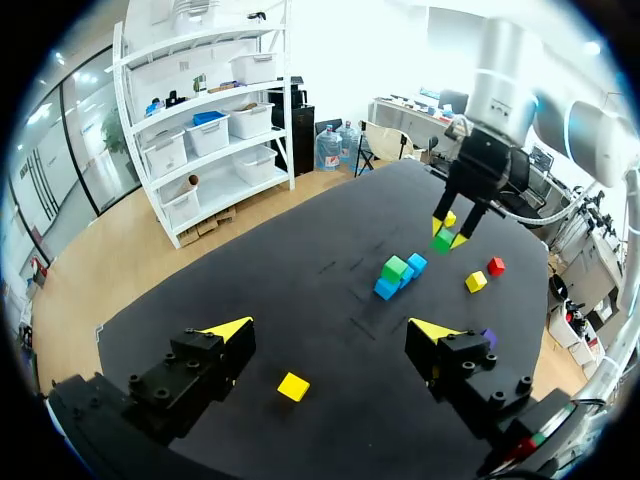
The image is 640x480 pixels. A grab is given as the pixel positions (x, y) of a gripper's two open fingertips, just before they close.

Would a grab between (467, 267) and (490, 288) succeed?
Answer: No

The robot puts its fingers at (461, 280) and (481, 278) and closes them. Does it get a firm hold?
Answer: Yes

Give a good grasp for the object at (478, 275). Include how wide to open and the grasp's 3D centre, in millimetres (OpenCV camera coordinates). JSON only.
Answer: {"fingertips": [[462, 273], [484, 297]], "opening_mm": 73, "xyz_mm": [296, 84, 355]}

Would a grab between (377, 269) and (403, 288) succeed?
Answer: Yes

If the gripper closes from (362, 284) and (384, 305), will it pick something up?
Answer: No

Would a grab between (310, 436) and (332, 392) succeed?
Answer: No

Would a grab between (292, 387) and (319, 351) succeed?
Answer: No

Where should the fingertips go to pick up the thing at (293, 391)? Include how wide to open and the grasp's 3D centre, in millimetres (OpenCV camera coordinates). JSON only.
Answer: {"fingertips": [[278, 378], [312, 397]], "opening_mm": 52, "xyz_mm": [-46, 193, 233]}

